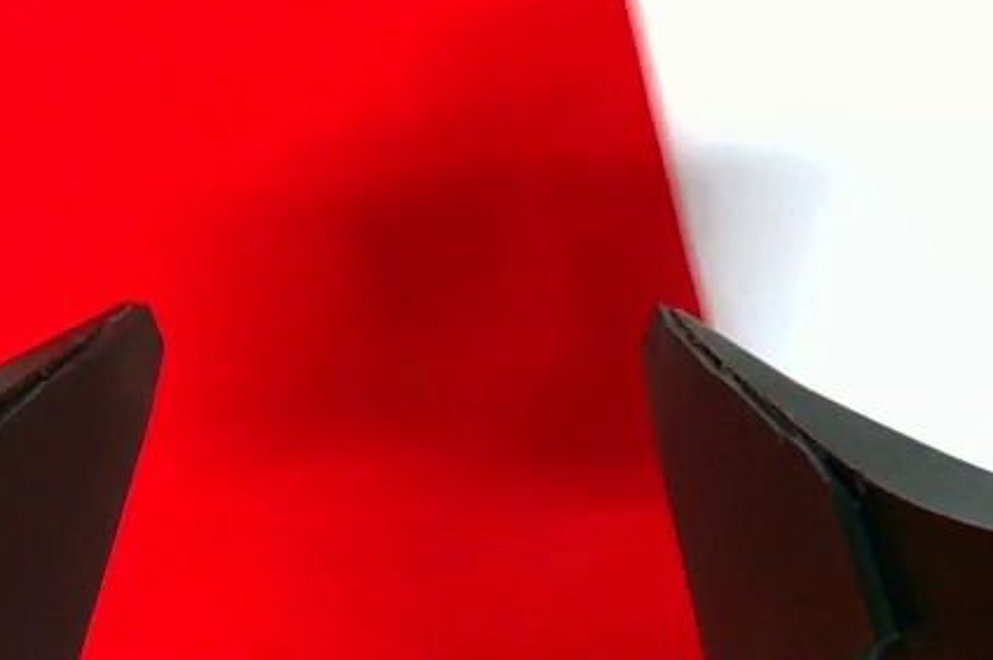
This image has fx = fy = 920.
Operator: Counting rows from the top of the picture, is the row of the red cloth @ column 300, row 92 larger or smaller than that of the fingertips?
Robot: smaller
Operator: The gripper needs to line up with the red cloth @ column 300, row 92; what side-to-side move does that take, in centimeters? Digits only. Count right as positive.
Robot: -2.7
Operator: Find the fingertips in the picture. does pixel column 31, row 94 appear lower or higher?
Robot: higher
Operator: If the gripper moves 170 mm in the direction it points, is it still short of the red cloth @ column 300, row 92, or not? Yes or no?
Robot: no
